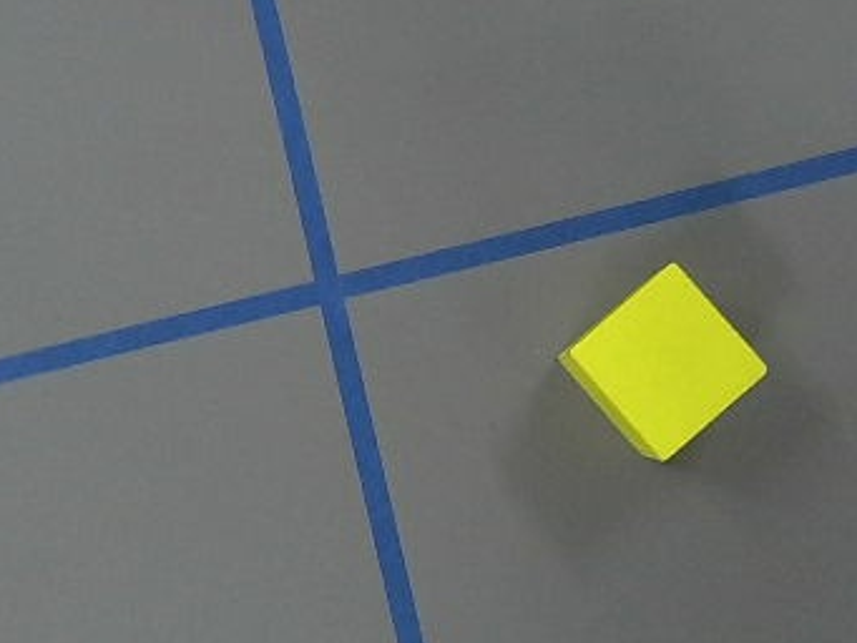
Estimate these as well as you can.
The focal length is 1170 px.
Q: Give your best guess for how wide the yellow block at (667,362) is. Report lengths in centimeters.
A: Around 5.4cm across.
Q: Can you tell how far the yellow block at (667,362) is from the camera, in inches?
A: Roughly 16.3in from the viewpoint.
